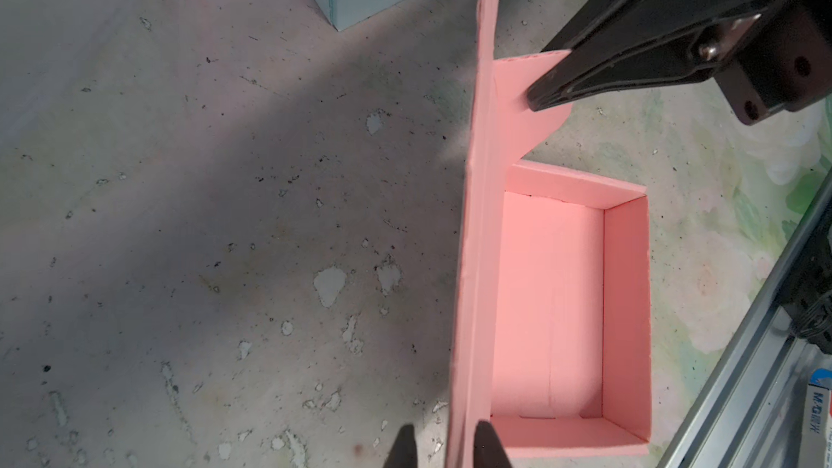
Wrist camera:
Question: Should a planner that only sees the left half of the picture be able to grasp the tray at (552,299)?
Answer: no

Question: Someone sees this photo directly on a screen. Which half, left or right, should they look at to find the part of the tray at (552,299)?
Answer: right

